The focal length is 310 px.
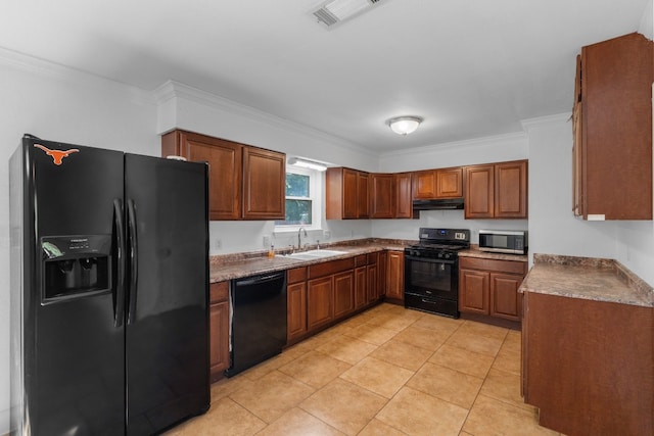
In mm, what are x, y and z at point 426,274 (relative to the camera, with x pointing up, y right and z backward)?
(-812, 1440, -4484)

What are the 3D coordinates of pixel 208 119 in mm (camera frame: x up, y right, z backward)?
(914, -1100, -2893)

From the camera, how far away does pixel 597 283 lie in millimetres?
2316

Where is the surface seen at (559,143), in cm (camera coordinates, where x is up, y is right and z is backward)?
(82, 256, -341)

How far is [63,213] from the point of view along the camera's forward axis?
1639 millimetres

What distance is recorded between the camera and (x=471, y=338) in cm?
361

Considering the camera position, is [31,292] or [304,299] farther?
[304,299]

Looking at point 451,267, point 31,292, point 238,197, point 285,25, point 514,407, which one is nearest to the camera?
point 31,292

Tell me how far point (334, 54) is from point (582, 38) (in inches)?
63.5

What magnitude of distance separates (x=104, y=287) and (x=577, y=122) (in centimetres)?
324

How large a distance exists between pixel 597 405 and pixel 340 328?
2.50 m

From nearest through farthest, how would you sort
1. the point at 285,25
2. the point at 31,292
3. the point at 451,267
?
1. the point at 31,292
2. the point at 285,25
3. the point at 451,267

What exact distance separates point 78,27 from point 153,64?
50cm

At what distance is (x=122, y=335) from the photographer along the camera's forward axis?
6.02 feet

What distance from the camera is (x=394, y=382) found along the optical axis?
2.66 metres

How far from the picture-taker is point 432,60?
2287 mm

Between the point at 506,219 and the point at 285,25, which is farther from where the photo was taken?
the point at 506,219

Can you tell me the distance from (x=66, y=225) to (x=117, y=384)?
3.17 ft

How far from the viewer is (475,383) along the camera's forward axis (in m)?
2.65

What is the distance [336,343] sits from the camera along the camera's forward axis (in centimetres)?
345

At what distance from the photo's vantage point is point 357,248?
15.8ft

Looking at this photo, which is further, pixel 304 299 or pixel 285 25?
pixel 304 299

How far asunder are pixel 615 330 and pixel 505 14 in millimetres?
1969
